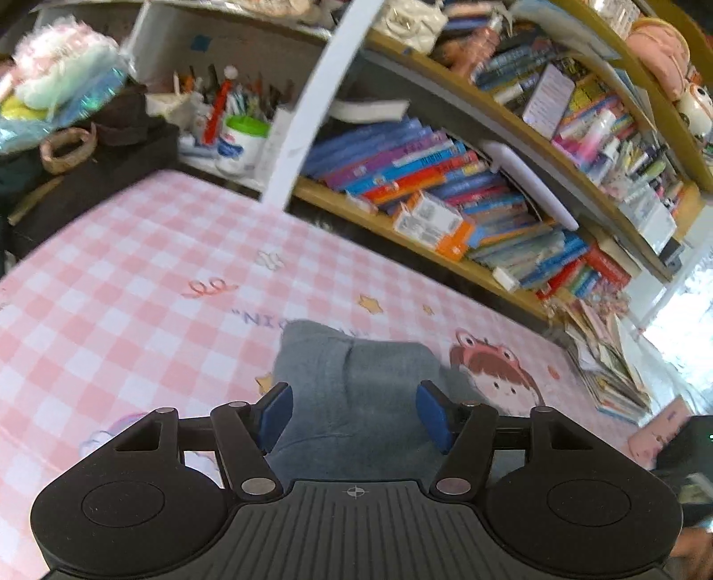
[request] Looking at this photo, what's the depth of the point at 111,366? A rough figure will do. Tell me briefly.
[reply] About 201 mm.
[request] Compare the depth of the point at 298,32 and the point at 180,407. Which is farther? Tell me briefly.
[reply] The point at 298,32 is further.
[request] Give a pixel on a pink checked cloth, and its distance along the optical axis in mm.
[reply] 133,277, 273 mm
